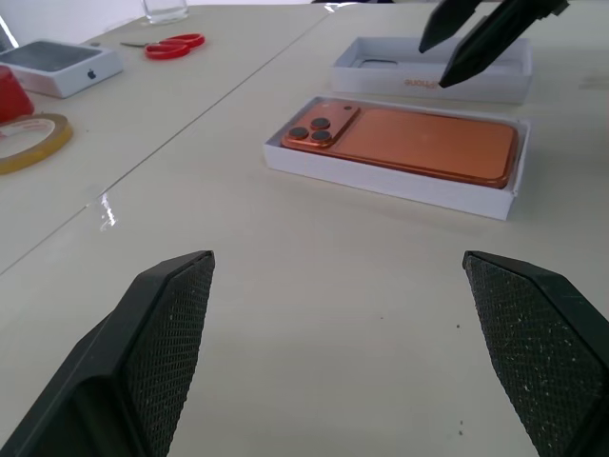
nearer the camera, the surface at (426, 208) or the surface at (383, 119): surface at (426, 208)
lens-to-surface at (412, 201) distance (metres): 0.246
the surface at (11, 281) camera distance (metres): 0.234
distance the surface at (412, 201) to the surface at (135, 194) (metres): 0.205
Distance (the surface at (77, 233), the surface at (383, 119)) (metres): 0.239
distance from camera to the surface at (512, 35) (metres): 0.246
